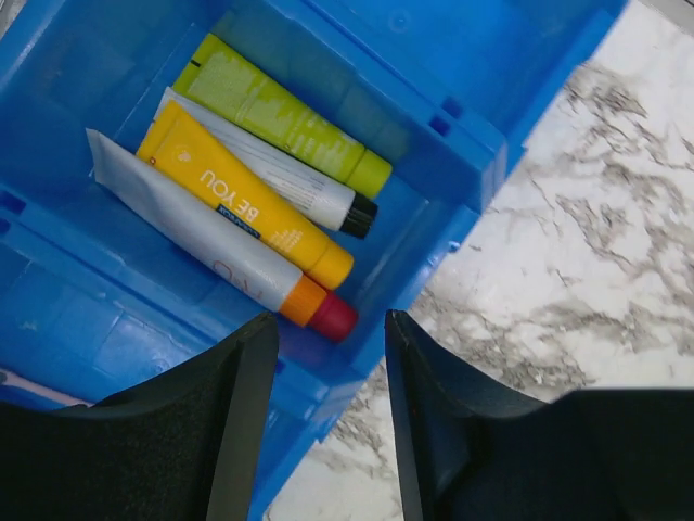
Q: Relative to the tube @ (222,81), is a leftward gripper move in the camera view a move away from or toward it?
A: toward
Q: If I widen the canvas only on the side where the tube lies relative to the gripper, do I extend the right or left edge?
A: left
